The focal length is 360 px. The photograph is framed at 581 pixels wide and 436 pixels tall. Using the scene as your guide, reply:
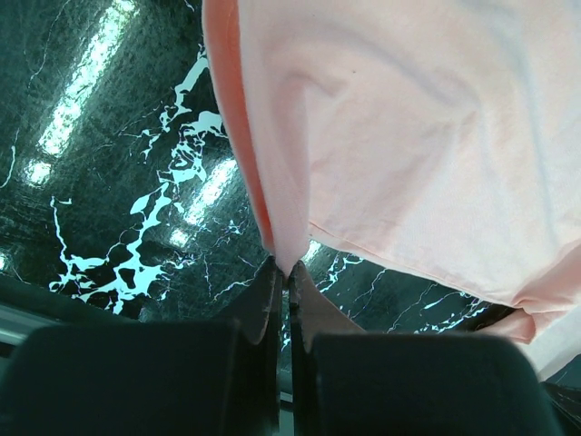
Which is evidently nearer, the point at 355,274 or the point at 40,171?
the point at 40,171

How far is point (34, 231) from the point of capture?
208mm

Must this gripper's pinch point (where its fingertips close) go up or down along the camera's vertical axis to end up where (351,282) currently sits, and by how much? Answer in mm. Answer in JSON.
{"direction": "down", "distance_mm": 30}

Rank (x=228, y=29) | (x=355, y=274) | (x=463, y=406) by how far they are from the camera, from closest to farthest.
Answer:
1. (x=463, y=406)
2. (x=228, y=29)
3. (x=355, y=274)

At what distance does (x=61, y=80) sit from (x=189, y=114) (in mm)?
64

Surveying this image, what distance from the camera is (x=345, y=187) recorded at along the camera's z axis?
0.24m

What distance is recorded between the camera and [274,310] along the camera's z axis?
91mm

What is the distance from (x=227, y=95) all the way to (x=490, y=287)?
0.29 meters

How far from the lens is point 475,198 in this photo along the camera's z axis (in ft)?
0.90

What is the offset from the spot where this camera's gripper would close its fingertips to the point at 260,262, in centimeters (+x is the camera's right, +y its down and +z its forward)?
(-2.1, 1.1, 10.8)

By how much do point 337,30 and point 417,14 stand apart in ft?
0.16

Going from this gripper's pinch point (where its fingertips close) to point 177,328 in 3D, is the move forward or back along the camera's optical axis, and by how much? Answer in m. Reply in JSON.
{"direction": "back", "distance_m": 0.115}

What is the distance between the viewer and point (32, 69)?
0.566 feet

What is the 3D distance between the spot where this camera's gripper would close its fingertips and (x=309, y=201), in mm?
93

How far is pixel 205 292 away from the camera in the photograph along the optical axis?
25.7 cm

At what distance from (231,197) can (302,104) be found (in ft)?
0.24

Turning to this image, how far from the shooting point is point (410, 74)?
21.4 cm

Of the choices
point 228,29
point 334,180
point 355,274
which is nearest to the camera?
point 228,29

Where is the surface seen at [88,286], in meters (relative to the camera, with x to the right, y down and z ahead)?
(-0.135, 0.043, 0.233)

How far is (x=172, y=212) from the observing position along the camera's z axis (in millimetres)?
224

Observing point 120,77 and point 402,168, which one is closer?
point 120,77

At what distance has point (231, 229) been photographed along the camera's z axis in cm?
23.9

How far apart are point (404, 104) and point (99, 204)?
0.20 meters

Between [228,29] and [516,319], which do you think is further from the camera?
[516,319]

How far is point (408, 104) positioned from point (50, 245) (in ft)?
0.79

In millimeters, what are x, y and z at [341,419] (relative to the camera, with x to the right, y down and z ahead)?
(4, 17, 30)

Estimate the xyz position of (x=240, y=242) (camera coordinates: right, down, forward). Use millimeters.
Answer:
(-36, 14, 245)
